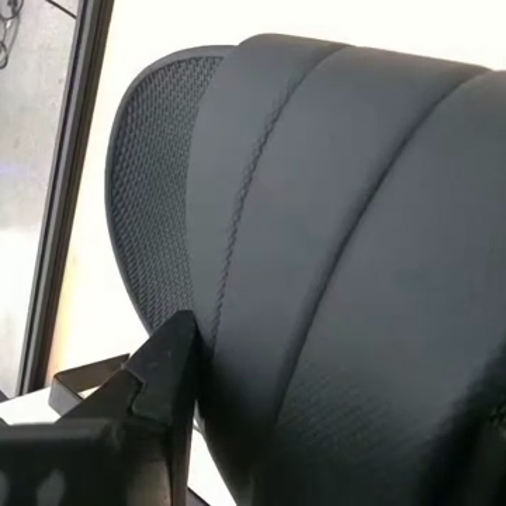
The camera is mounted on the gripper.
Query: how far left-right is the ribbed black strap at (x=406, y=267) relative to the hand
[millimetres] Format: JSON Positive means right.
Result: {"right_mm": 19}
Query: For the tool to point directly at the ribbed black strap at (x=406, y=267), does it move up or down in the camera picture? Format: JSON
Result: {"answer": "up"}
